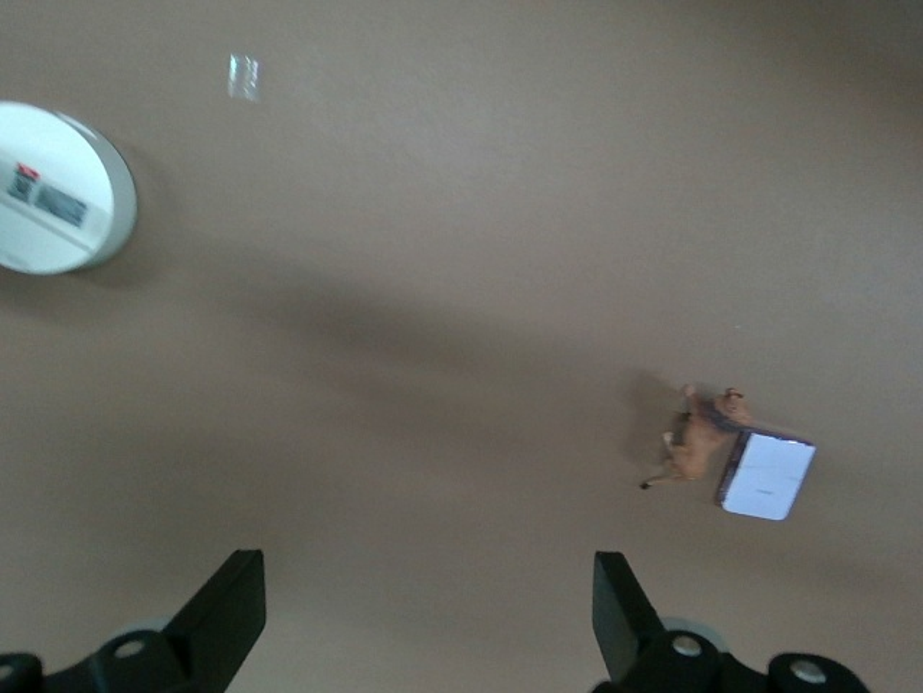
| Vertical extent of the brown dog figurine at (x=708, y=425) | 68 millimeters |
